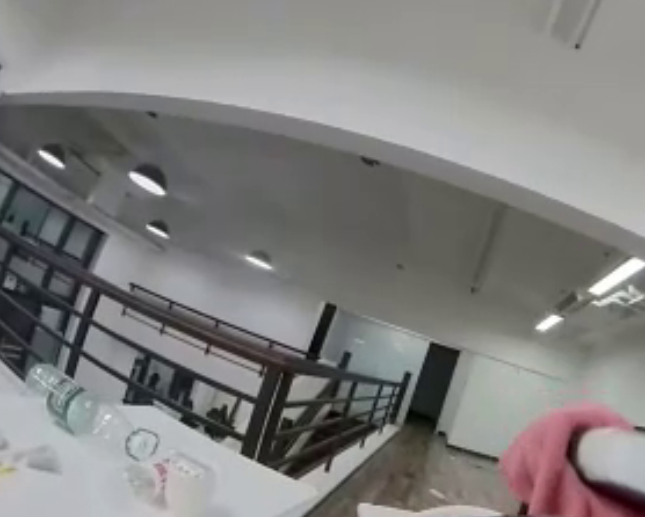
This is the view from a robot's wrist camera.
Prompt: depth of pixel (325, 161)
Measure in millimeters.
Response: 4645

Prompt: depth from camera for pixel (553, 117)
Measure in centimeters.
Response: 161.7

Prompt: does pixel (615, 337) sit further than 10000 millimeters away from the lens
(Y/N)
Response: N

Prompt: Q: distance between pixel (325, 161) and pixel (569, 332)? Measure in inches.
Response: 176.2

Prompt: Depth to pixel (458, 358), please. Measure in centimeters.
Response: 530.1

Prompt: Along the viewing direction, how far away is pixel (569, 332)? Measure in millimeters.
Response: 4521

